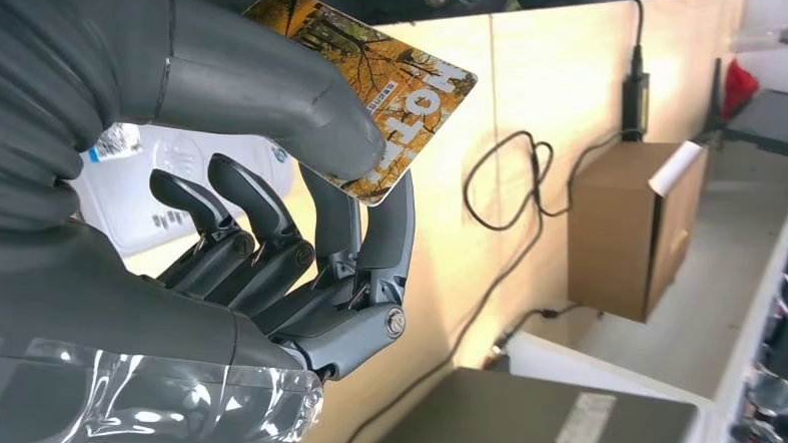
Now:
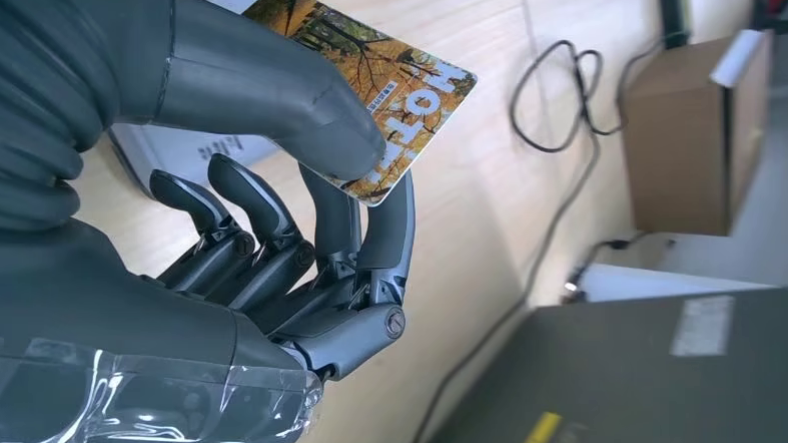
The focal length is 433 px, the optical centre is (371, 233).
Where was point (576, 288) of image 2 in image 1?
[500, 351]
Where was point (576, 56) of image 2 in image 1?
[534, 144]
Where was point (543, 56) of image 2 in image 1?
[502, 142]
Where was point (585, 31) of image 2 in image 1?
[547, 119]
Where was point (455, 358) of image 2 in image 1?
[373, 407]
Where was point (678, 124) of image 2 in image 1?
[616, 217]
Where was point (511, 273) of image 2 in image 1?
[441, 332]
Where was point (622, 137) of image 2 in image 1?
[567, 218]
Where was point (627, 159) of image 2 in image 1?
[569, 238]
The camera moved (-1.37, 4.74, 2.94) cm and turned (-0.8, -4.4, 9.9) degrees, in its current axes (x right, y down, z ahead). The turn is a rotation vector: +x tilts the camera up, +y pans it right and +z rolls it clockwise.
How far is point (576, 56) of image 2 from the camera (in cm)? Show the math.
Same point in image 1: (534, 144)
Lens distortion: small
Without the rotation = (534, 144) rotated by (0.8, 4.4, -9.9) degrees = (554, 104)
Shift in y = 104 - 56 = 48 px
Pixels from centre = 104 - 233 = -129 px
Depth = (focal length * move down - pixels from centre * move ahead) / shift = (433 * 4.74 - (-129) * 2.94) / 48 = (2052.42 - (-379.26)) / 48 = 2431.68 / 48 = 50.7 cm
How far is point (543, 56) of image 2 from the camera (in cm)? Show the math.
Same point in image 1: (502, 142)
Lens distortion: small
Without the rotation = (502, 142) rotated by (0.8, 4.4, -9.9) degrees = (521, 109)
Shift in y = 109 - 56 = 53 px
Pixels from centre = 109 - 233 = -124 px
Depth = (focal length * move down - pixels from centre * move ahead) / shift = (433 * 4.74 - (-124) * 2.94) / 53 = (2052.42 - (-364.56)) / 53 = 2416.98 / 53 = 45.6 cm
